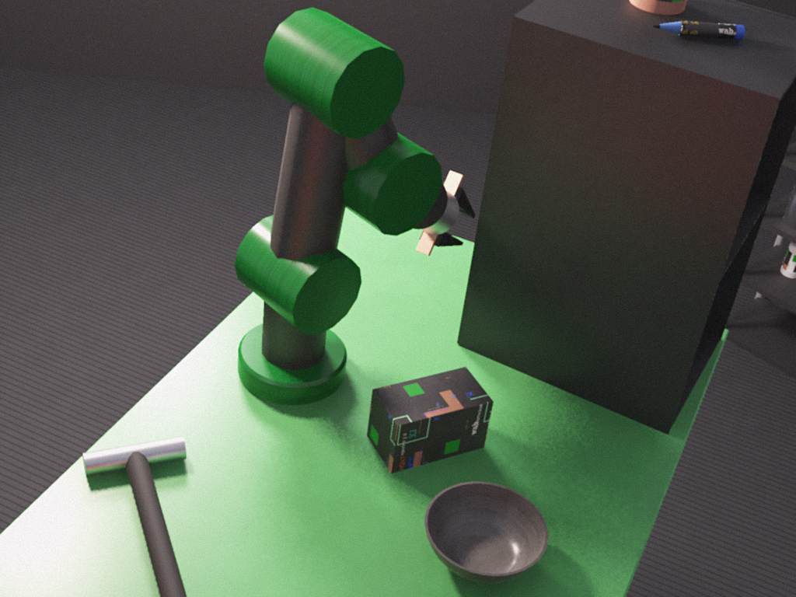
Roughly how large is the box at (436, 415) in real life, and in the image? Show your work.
Real size ≈ 15.3 cm
Edge pixels: (367, 435), (492, 400)
Apparent size = √((492 - 367)² + (435 - 400)²) = 130 px
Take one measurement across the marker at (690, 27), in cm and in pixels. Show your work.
Real size ≈ 10.2 cm
Edge pixels: (652, 25), (744, 32)
Apparent size = √((744 - 652)² + (32 - 25)²) = 92 px
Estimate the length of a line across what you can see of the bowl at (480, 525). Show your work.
Real size ≈ 12.2 cm
Edge pixels: (444, 489), (525, 571)
Apparent size = √((525 - 444)² + (571 - 489)²) = 115 px
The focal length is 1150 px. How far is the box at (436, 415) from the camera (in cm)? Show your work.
Distance from the camera = focal length · real size / apparent size = 1150 · 15.3 / 130 = 135.3 cm
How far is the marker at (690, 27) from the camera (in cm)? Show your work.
Distance from the camera = focal length · real size / apparent size = 1150 · 10.2 / 92 = 127.5 cm
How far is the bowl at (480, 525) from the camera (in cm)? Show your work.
Distance from the camera = focal length · real size / apparent size = 1150 · 12.2 / 115 = 122.0 cm
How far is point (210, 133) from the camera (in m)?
3.722
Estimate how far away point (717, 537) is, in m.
2.515
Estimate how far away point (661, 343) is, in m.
1.363
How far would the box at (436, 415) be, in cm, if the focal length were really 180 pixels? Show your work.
Distance from the camera = focal length · real size / apparent size = 180 · 15.3 / 130 = 21.2 cm
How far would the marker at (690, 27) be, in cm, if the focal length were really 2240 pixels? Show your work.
Distance from the camera = focal length · real size / apparent size = 2240 · 10.2 / 92 = 248.3 cm
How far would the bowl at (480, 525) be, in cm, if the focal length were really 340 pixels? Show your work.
Distance from the camera = focal length · real size / apparent size = 340 · 12.2 / 115 = 36.1 cm
